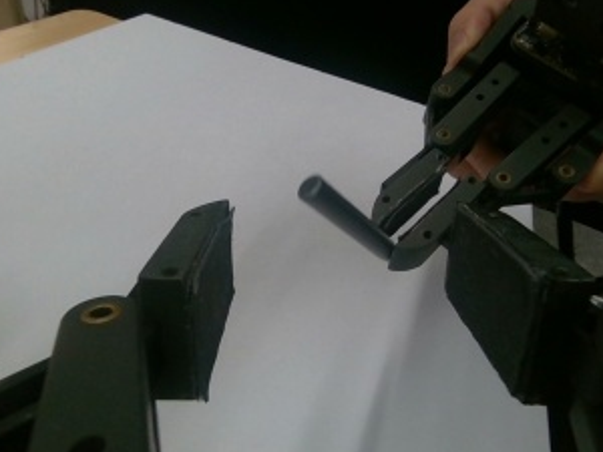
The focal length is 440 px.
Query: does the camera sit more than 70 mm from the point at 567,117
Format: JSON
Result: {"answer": true}
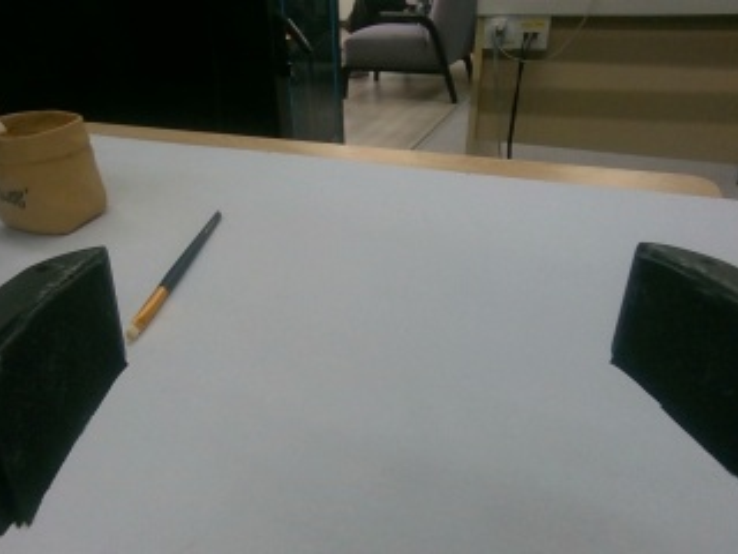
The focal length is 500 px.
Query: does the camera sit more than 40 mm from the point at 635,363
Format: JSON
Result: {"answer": true}
